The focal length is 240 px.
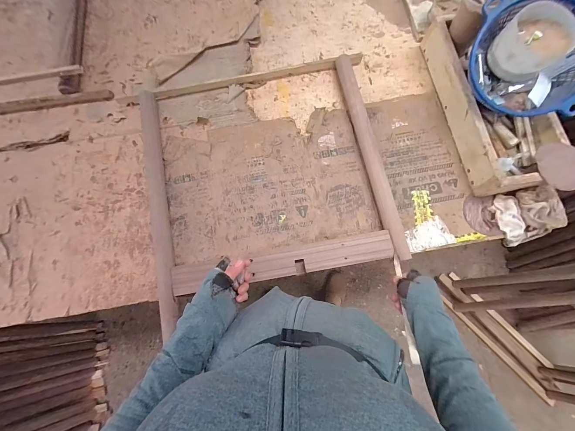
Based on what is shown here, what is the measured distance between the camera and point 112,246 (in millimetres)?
606

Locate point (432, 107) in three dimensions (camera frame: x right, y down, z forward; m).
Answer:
(0.402, -0.299, 0.675)

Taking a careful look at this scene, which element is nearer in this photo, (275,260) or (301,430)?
(301,430)

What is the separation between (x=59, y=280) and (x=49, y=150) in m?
0.354

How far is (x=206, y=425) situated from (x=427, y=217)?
2.003ft

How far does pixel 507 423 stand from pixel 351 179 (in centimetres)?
49.8

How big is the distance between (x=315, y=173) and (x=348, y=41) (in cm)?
43.7

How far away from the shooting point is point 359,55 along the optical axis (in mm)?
683

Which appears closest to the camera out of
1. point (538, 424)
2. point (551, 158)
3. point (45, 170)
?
point (551, 158)

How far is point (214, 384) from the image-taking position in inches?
8.99

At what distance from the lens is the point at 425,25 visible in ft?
2.354

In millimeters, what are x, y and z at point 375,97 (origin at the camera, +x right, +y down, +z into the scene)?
(248, -331, 683)

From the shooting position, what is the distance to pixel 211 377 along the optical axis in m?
0.236

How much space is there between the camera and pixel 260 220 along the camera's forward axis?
0.610 meters

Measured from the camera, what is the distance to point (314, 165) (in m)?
0.647

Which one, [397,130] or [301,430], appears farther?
[397,130]

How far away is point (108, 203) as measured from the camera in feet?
2.059

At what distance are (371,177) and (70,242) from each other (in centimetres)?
76.0

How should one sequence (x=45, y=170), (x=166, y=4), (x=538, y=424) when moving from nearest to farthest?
(x=45, y=170), (x=166, y=4), (x=538, y=424)

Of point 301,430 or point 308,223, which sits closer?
point 301,430

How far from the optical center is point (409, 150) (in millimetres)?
651

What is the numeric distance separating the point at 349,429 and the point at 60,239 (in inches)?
29.31

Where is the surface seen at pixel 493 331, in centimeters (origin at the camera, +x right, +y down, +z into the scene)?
(105.3, 59.4, 124.5)
